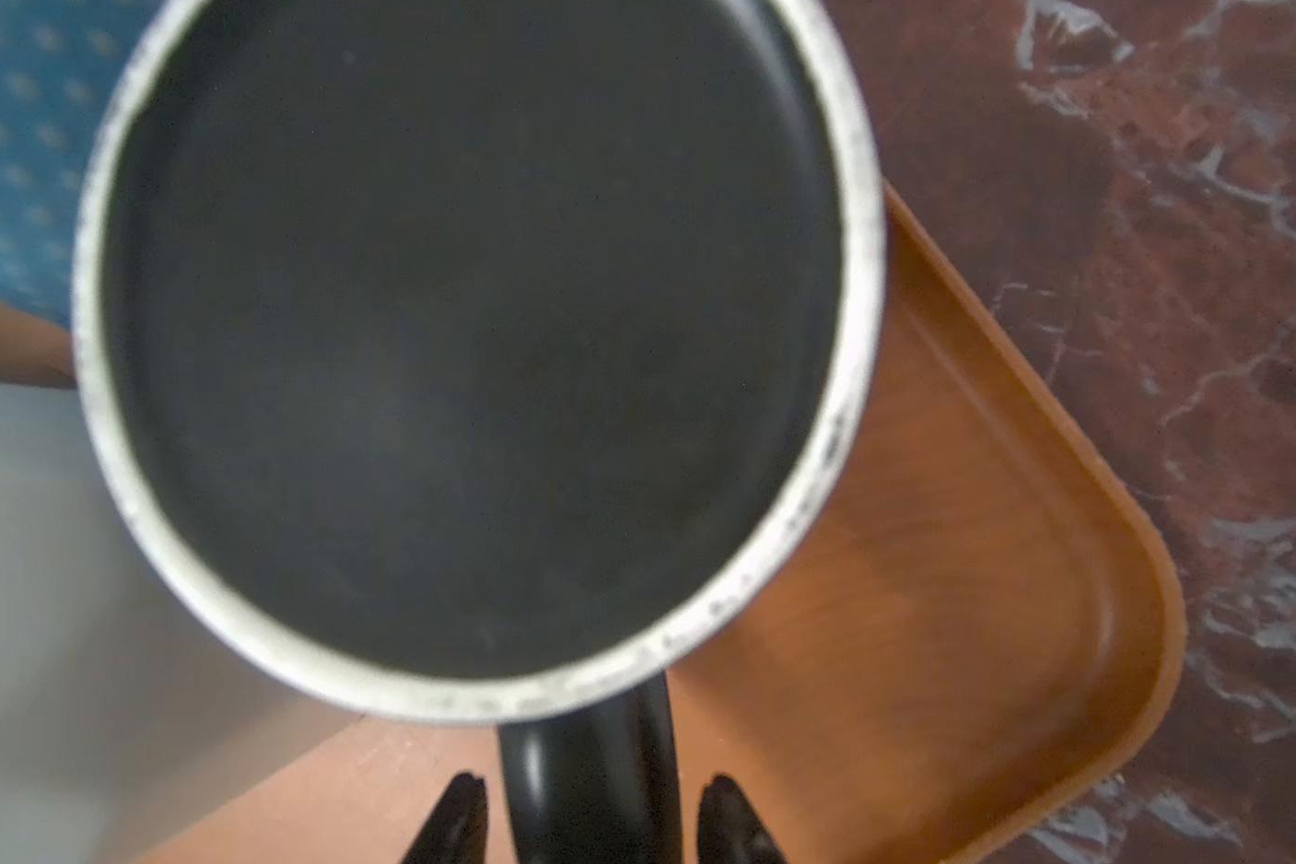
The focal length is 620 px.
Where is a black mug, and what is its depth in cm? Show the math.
Pixel: (481, 256)
Edges: (79, 222), (828, 490)
Apparent span = √((828 − 79)² + (490 − 222)²) = 796 px
True span ≈ 7.7 cm
Distance = focal length × true span / apparent span = 620 × 7.7 / 796 = 6.0 cm
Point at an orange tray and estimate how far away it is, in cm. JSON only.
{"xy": [941, 675], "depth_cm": 13.9}
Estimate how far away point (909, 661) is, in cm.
14.1
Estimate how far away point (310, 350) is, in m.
0.064
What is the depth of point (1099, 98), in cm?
14.1
